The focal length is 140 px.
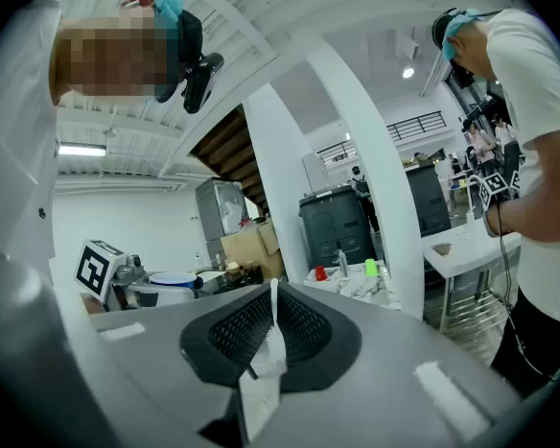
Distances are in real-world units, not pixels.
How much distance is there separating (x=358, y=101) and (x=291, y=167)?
4.060 feet

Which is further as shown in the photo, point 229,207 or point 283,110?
point 283,110

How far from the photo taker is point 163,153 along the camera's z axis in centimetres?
199.1

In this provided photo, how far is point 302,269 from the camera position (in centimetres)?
146.7

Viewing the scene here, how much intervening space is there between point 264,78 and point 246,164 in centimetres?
147.6

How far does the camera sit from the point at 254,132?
4.341 feet

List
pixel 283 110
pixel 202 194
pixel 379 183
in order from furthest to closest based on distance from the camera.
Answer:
1. pixel 283 110
2. pixel 202 194
3. pixel 379 183

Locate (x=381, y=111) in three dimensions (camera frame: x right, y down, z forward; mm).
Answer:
(3873, -4163, 3907)

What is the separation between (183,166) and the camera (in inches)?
95.70

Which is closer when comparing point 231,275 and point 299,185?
point 231,275

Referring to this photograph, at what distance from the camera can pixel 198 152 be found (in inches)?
83.11

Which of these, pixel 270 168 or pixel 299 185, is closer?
pixel 270 168

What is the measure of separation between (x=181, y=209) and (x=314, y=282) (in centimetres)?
350.8

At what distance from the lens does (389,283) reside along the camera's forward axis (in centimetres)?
53.0

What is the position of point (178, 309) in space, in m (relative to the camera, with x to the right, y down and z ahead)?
(-0.054, 0.047, 0.063)

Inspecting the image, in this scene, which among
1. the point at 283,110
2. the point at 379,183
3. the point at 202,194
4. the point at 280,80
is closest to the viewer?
the point at 379,183

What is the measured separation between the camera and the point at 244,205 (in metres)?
2.20

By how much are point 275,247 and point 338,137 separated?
6007mm

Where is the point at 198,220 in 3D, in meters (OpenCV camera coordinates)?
(-2.099, -0.077, 3.417)

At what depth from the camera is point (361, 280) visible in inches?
27.73

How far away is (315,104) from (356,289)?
563.6cm

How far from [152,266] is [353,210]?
11.552ft

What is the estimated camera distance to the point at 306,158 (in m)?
2.37
